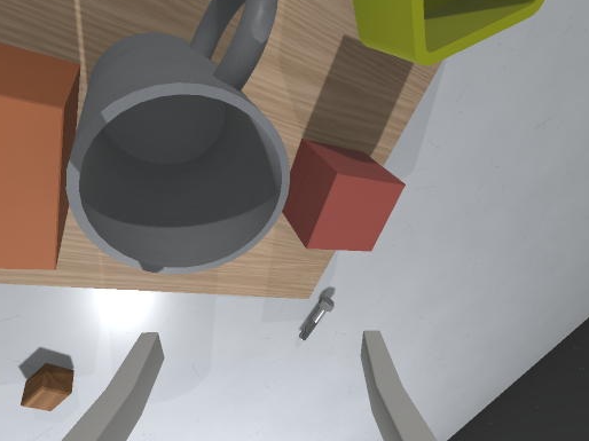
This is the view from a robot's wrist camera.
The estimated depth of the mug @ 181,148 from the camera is 7.6 inches.
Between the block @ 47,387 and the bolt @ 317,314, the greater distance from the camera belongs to the bolt.
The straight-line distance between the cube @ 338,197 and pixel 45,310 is 7.6 inches.
